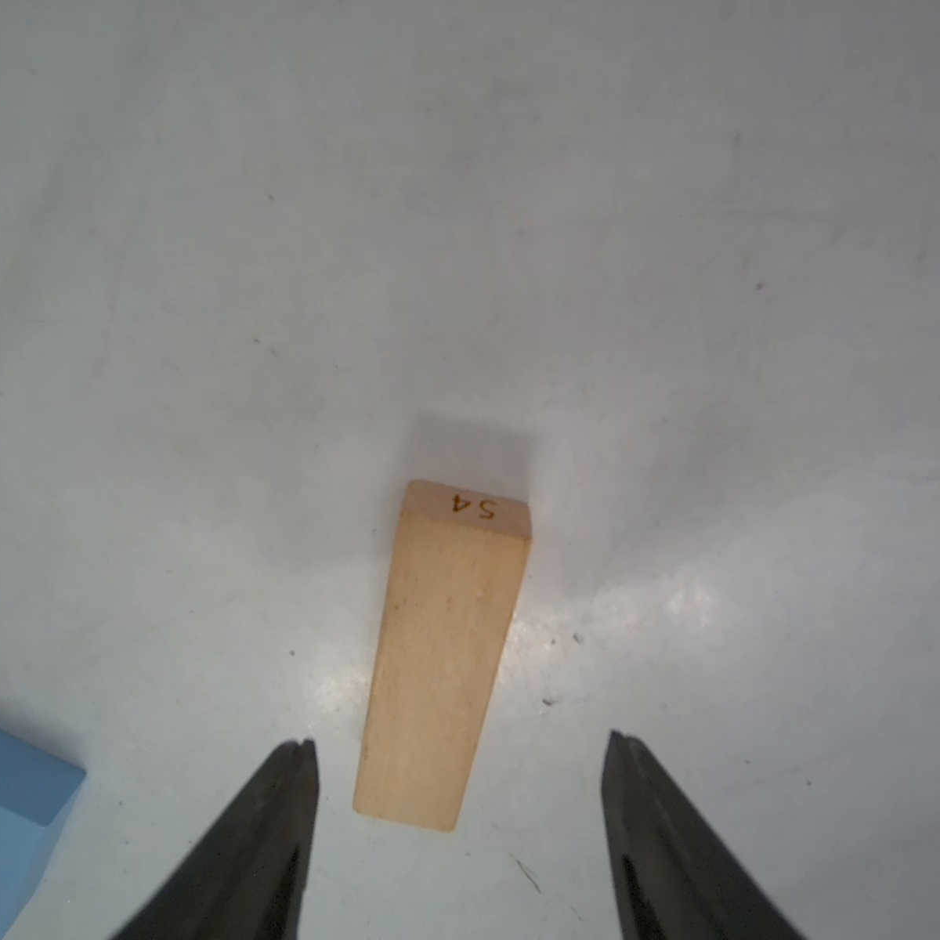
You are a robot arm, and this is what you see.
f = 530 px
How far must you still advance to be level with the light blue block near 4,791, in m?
0.021 meters.

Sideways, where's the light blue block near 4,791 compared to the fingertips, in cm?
Left 11.6 centimeters.

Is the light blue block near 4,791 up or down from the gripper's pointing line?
Down.

